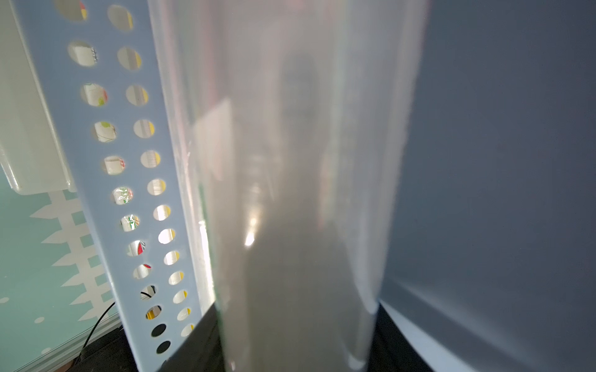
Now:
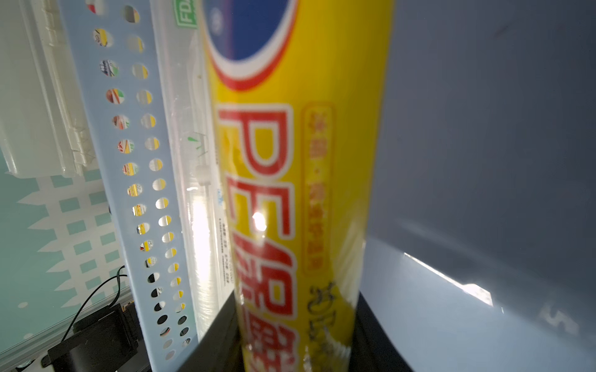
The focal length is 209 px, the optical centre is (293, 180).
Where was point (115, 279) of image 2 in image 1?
hidden
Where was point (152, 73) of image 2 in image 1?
[148, 60]
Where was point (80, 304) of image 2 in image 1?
[96, 318]
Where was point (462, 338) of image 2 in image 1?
out of view
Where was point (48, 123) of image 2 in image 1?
[51, 134]
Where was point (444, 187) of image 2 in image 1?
out of view
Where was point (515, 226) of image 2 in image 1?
out of view
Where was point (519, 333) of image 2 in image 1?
out of view
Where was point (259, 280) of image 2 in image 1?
moved
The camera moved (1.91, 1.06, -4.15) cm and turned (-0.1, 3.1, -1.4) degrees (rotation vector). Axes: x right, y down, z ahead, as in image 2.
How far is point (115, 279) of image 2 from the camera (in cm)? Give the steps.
Match in image 1: hidden, so can't triangulate
Estimated depth ~ 62.1 cm
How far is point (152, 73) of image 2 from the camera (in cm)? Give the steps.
Match in image 1: (148, 60)
Lens distortion: small, but non-square pixels can throw off triangulation
Estimated depth ~ 13.9 cm
